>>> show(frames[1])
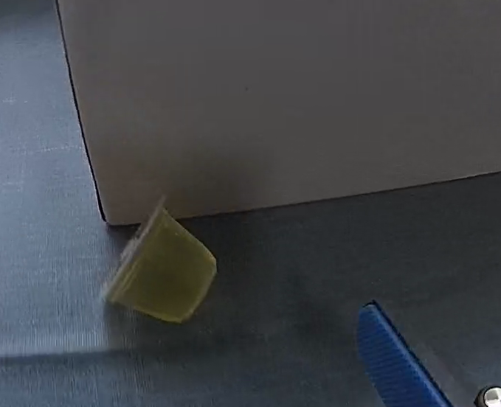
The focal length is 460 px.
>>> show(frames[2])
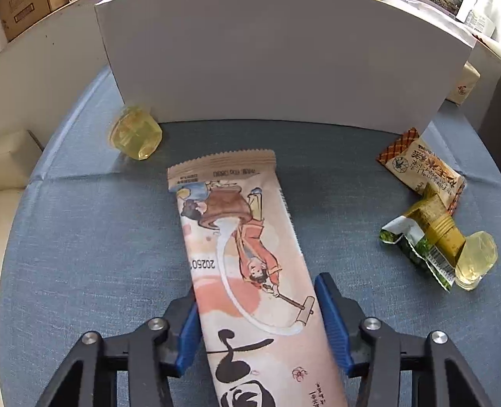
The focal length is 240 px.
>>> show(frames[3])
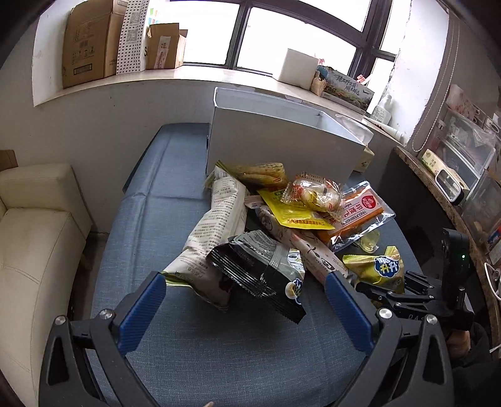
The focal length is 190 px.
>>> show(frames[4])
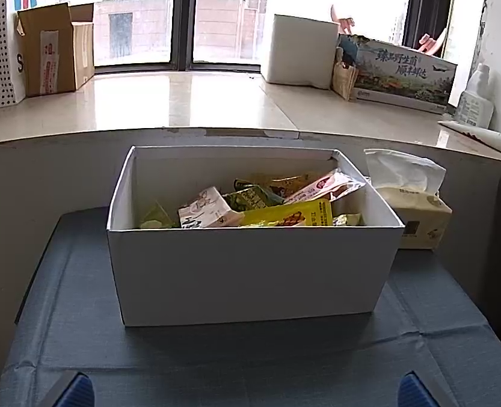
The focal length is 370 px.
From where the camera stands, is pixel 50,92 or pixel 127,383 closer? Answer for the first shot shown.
pixel 127,383

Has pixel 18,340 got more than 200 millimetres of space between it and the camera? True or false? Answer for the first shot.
false

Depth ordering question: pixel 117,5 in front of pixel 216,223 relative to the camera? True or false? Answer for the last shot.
false

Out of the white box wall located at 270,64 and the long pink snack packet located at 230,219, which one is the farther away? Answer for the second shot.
the white box wall

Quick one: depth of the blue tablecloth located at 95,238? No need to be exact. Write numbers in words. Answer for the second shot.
one hundred thirty-eight millimetres

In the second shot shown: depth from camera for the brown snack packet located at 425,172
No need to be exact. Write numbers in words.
one hundred fifty-two millimetres

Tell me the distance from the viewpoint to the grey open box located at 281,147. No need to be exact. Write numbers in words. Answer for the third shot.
two hundred ninety-three millimetres

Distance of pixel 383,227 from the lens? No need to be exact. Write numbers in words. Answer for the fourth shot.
three hundred forty-six millimetres

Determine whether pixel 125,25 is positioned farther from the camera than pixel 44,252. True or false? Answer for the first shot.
false

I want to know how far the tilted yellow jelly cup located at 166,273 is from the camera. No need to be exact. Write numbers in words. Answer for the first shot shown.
one hundred fifty-seven millimetres

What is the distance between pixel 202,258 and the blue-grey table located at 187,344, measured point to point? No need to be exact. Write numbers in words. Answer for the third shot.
ninety millimetres

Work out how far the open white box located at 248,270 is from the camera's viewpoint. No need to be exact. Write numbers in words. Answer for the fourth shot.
three hundred forty-three millimetres

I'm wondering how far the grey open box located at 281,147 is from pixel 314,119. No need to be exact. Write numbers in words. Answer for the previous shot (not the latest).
two hundred fifty-two millimetres

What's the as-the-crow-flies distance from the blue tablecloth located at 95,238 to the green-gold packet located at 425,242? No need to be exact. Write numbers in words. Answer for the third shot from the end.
two hundred fifteen millimetres

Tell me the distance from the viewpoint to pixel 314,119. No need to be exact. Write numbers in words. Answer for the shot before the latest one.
four hundred fifty millimetres

